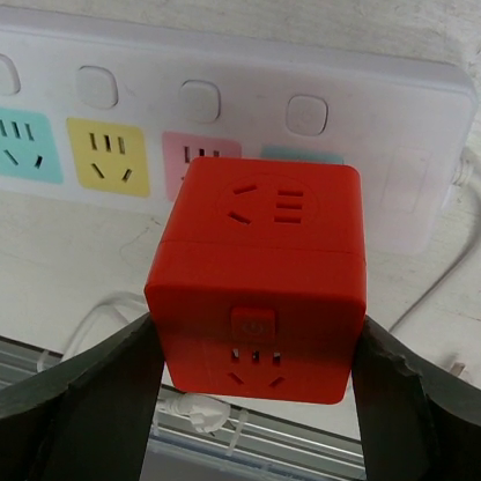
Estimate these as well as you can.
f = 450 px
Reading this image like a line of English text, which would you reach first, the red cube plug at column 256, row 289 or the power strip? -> the power strip
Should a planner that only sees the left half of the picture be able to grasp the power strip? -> yes
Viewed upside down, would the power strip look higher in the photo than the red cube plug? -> no
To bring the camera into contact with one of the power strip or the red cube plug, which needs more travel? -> the power strip
